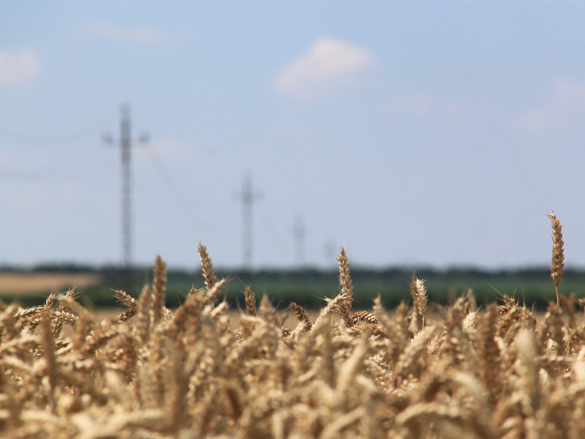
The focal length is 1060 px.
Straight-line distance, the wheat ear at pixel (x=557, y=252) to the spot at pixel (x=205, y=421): 54.9 cm.
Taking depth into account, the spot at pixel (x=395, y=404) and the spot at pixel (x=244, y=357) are 17.5 cm apart.
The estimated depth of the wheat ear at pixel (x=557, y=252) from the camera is 132.0 cm.
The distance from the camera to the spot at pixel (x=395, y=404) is 100.9 cm.
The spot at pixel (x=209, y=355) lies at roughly 105.8 cm from the camera.
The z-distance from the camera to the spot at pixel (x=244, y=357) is 109.0 cm.
